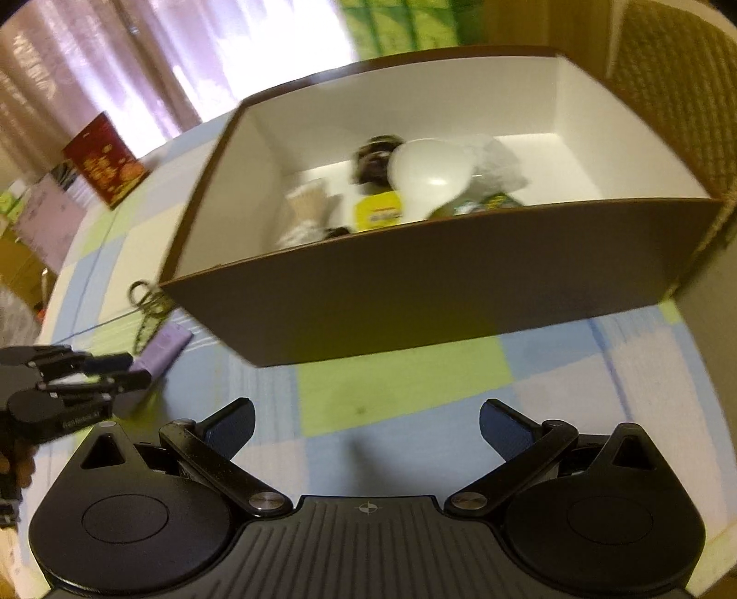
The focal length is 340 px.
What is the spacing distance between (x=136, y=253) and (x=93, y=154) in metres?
0.234

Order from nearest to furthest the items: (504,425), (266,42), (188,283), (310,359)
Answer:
(504,425)
(188,283)
(310,359)
(266,42)

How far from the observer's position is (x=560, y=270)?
16.6cm

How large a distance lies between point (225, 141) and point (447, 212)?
0.659 feet

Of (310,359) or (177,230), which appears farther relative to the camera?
(310,359)

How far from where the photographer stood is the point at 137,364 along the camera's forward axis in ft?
0.868

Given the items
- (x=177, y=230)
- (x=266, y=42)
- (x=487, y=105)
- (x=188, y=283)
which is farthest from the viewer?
(x=266, y=42)

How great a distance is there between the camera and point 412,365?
23.4cm

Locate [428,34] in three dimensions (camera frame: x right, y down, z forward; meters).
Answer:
(0.090, -0.416, 0.373)

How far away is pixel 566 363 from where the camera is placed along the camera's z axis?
0.677 ft

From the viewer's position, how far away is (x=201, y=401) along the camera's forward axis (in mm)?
259

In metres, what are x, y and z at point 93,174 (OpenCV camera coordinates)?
(-0.470, -0.248, 0.414)

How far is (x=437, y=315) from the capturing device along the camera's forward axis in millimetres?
200

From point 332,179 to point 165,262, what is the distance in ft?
0.750

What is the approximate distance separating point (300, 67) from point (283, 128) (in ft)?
3.873

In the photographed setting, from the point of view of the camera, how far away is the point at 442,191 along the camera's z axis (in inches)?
10.74

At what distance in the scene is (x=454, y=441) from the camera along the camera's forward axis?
202 mm

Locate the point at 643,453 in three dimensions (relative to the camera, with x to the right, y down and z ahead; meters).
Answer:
(0.070, 0.034, 0.061)

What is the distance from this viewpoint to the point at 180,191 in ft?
1.436

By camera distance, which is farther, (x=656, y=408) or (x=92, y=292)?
(x=92, y=292)

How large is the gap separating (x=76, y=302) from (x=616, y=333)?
2.135 ft

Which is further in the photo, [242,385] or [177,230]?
[242,385]

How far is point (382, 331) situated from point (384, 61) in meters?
0.256
